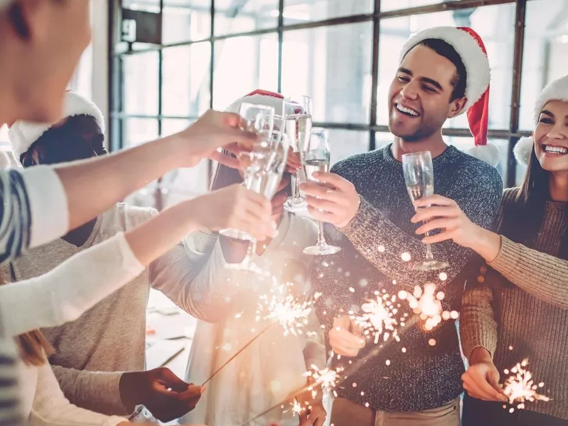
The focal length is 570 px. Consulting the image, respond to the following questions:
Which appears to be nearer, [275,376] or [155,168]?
[155,168]

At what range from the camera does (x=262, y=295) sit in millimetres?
1594

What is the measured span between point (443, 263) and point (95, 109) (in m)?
1.00

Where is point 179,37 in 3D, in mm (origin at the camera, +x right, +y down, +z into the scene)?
(-792, -1326, 4270)

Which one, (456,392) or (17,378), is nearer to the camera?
(17,378)

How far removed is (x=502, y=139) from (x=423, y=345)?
86 cm

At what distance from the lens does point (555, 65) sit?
6.83 feet

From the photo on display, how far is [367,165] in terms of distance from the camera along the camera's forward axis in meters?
1.58

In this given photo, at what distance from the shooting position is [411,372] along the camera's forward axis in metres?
1.43

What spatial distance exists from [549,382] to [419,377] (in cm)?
30

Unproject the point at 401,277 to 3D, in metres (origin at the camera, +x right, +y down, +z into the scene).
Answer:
(0.28, 0.15, 1.33)

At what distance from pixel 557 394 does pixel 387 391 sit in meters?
0.40

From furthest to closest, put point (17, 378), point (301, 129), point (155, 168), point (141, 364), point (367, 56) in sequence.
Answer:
point (367, 56), point (141, 364), point (301, 129), point (155, 168), point (17, 378)

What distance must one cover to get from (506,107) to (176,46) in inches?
116

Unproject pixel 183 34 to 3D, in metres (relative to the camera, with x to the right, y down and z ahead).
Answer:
(-0.75, -1.33, 4.23)

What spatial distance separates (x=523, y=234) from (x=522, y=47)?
70 centimetres

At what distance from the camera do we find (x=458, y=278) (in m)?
1.46

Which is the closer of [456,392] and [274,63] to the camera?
[456,392]

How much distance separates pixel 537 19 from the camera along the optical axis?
6.09 ft

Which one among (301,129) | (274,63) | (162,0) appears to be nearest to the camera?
(301,129)

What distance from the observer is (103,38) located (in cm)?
515

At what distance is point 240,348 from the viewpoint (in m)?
1.58

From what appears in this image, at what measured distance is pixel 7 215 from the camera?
2.30 feet
